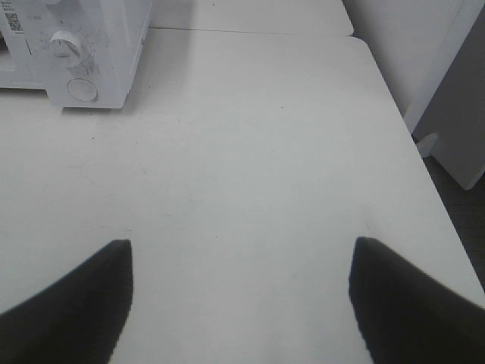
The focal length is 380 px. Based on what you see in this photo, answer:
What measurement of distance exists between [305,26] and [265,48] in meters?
0.12

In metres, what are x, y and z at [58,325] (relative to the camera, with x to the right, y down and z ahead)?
(-0.035, 0.030, 0.073)

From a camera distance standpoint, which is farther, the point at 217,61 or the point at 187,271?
the point at 217,61

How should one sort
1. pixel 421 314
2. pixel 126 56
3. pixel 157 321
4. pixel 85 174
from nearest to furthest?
pixel 421 314 → pixel 157 321 → pixel 85 174 → pixel 126 56

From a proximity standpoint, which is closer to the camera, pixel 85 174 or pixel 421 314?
pixel 421 314

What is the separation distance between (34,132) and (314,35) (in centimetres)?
49.4

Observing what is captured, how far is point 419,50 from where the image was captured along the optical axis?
0.56m

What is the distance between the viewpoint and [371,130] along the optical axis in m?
0.54

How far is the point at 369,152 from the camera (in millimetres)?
504

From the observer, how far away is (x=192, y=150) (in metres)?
0.49

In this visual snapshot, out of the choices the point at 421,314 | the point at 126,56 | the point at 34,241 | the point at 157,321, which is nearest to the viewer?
the point at 421,314

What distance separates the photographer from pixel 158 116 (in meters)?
0.53

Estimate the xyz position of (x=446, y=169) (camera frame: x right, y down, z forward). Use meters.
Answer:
(0.715, 0.010, 1.337)

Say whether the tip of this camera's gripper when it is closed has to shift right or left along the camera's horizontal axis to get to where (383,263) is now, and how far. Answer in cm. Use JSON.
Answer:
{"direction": "right", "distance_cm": 3.7}

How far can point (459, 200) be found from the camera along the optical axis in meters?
1.29

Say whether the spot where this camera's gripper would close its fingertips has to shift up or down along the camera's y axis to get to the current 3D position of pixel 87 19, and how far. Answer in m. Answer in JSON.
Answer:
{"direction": "up", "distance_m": 0.193}

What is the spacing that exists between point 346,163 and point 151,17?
0.47 meters

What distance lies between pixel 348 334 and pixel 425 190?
21.6 centimetres

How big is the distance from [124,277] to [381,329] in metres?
0.07

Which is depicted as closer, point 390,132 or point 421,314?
point 421,314

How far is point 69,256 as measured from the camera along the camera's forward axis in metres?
0.38

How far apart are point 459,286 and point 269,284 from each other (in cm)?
19.0

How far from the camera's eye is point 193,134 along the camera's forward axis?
50.9cm

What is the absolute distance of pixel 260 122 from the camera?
0.53 metres

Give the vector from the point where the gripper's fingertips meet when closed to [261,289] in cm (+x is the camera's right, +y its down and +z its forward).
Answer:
(1.9, 8.6, 24.4)

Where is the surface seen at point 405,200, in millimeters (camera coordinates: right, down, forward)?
(194, 40, 452)

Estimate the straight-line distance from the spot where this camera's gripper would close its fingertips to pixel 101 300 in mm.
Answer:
44
